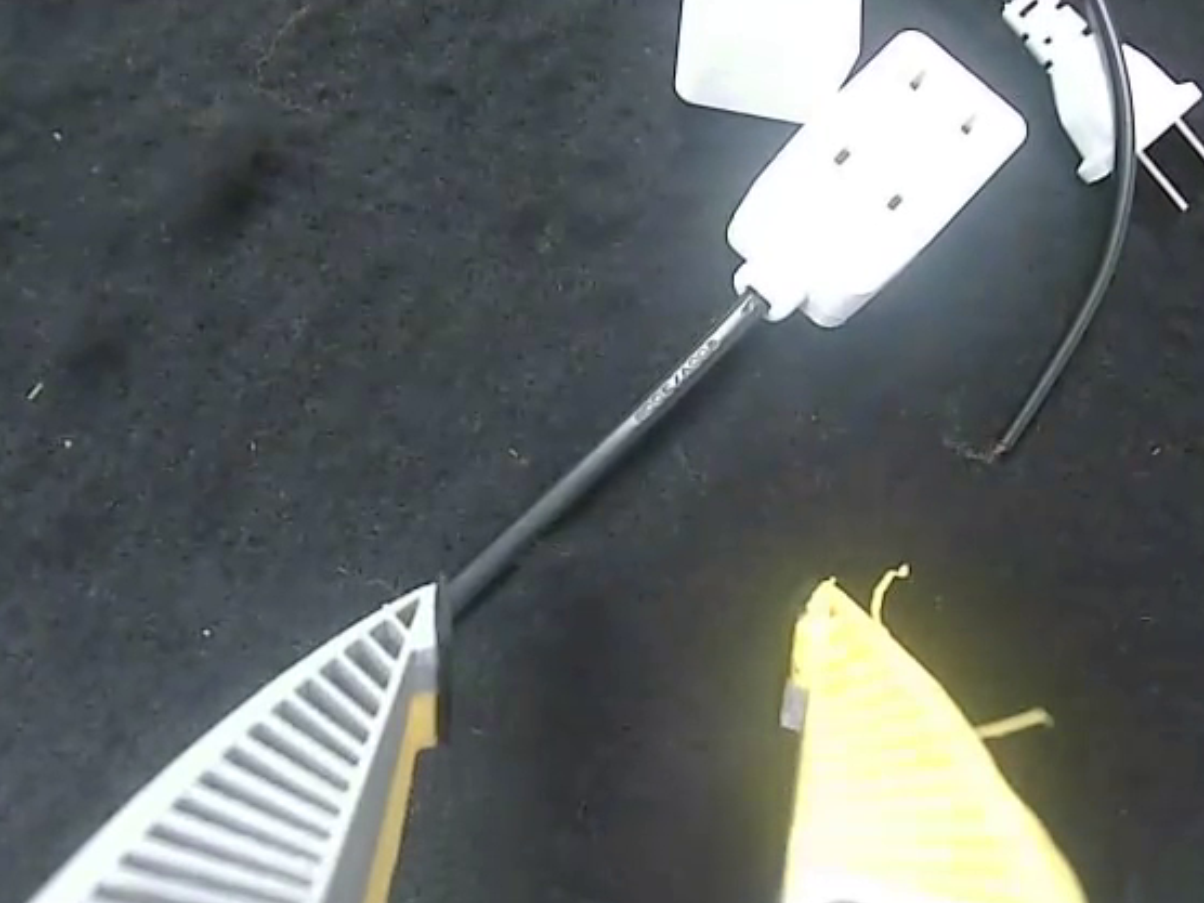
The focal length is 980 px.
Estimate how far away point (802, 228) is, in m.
0.164
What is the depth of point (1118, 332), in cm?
18.6
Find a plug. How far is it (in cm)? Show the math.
Position in the image: (899, 152)
Endpoints: (758, 292), (974, 76)
Size in pixels = sqrt((974 - 758)**2 + (292 - 76)**2) = 305 px
Physical size ~ 5.4 cm
Depth = focal length * physical size / size in pixels = 980 * 5.4 / 305 = 17.4 cm
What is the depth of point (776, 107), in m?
0.180
